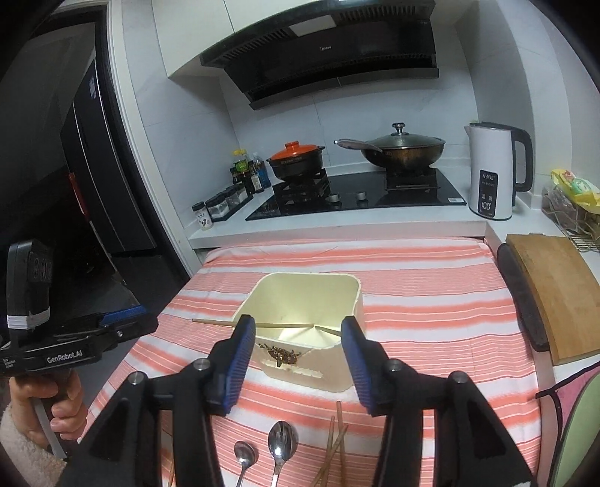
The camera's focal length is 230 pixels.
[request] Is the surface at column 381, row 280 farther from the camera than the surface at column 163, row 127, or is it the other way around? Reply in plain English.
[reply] Of the two, the surface at column 381, row 280 and the surface at column 163, row 127, the farther is the surface at column 163, row 127.
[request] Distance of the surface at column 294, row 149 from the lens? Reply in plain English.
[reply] In this image, the depth of the surface at column 294, row 149 is roughly 0.818 metres.
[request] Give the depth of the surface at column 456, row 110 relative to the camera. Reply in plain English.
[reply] From the viewpoint of this photo, the surface at column 456, row 110 is 0.690 metres away.
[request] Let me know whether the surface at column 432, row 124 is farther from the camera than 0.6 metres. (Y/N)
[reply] Y
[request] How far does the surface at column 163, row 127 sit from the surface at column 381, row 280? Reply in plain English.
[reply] distance from the surface at column 381, row 280 to the surface at column 163, row 127 is roughly 0.957 metres
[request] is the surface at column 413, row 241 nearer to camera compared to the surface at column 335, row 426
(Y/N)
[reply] N
